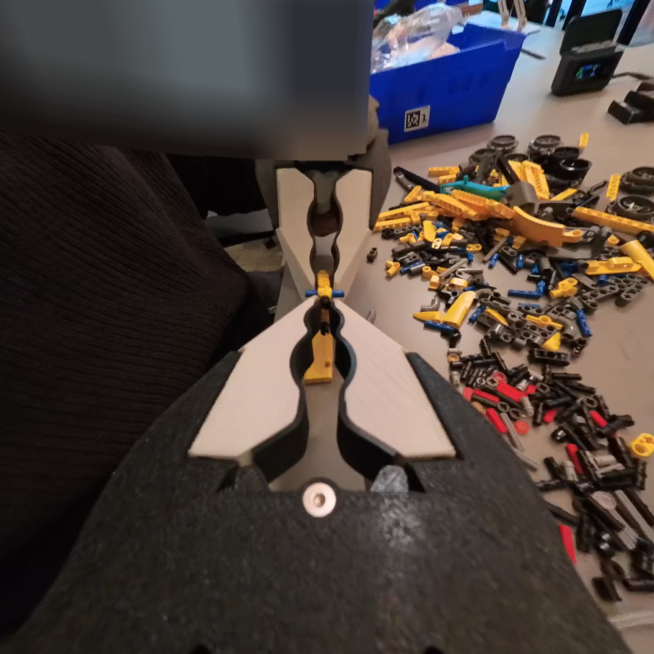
depth reading for the surface at (373, 336): 104 mm
camera proximity the surface at (609, 514) vs the surface at (244, 393): the surface at (244, 393)
Euclidean distance the surface at (609, 514) to the surface at (238, 224): 532 mm
